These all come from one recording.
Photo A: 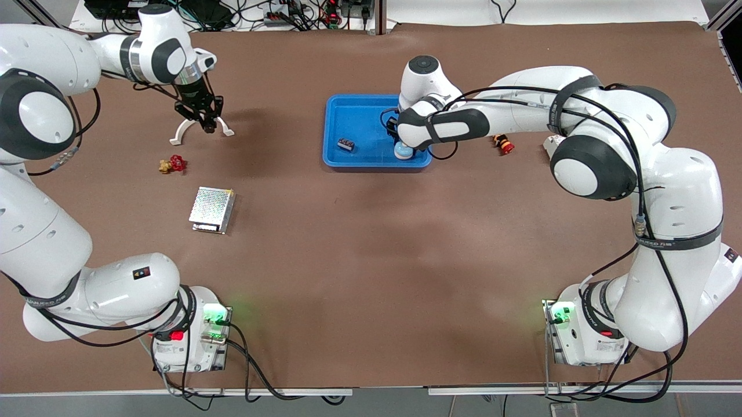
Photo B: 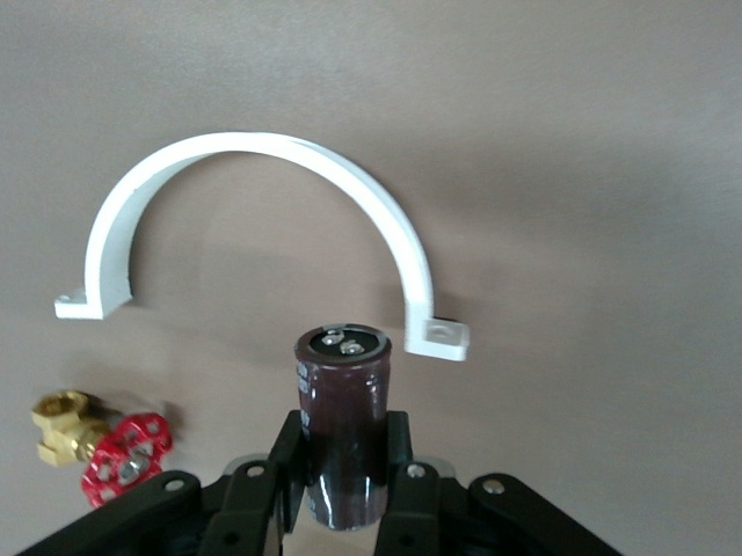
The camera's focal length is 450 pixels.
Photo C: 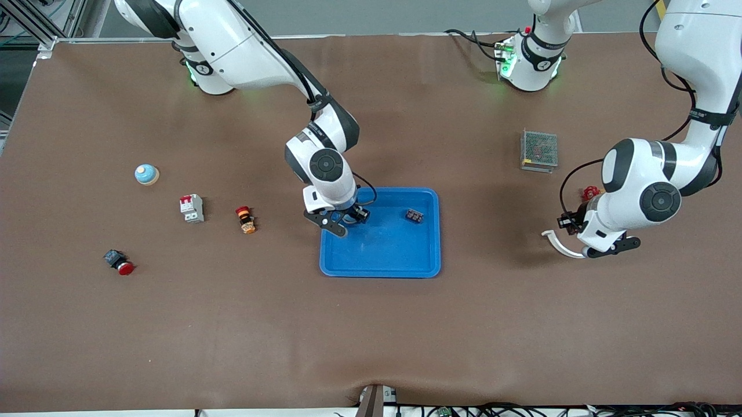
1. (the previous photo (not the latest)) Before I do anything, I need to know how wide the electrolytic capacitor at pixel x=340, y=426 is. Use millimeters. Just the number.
27
